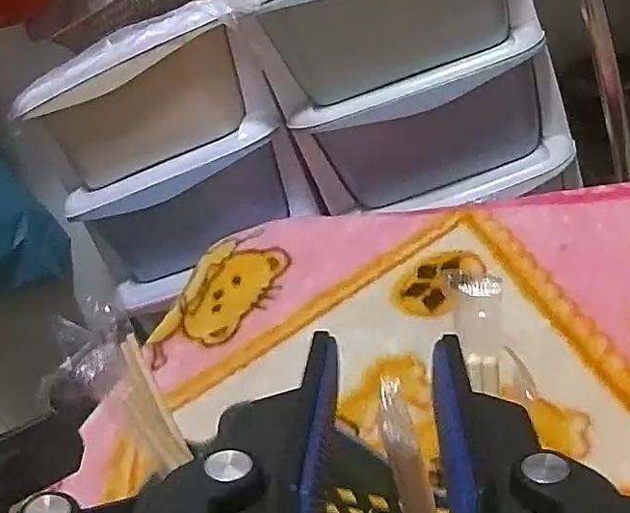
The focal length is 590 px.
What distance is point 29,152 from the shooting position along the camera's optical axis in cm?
108.8

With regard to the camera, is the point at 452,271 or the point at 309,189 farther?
the point at 309,189

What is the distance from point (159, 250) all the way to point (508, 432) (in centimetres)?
81.3

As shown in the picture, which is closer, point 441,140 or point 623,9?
point 441,140

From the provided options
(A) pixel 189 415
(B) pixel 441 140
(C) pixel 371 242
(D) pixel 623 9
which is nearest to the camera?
(A) pixel 189 415

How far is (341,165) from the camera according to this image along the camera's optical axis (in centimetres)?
78.5

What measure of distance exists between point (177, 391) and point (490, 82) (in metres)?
0.51

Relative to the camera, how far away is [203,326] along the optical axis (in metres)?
0.64

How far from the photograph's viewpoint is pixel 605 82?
619 mm

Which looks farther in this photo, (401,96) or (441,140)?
(441,140)

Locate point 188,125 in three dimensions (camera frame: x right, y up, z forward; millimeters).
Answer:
(-171, 171, 765)

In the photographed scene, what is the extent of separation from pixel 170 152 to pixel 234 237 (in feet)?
0.49

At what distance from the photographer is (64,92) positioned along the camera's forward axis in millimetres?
704

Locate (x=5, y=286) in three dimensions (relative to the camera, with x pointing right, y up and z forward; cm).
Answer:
(-63.2, -7.1, 108.7)

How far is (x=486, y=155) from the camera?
2.457 ft

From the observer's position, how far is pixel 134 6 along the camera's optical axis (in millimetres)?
709

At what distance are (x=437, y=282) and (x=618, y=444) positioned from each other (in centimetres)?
25.1

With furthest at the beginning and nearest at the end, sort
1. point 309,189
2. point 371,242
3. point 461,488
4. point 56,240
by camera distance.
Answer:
1. point 56,240
2. point 309,189
3. point 371,242
4. point 461,488

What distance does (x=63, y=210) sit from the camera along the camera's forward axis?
3.817 ft

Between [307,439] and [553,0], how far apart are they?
104.4 centimetres

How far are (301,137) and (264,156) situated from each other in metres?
0.06

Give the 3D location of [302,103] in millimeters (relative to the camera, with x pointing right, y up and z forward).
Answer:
(-17, 196, 746)

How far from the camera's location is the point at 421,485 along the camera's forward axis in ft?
0.52
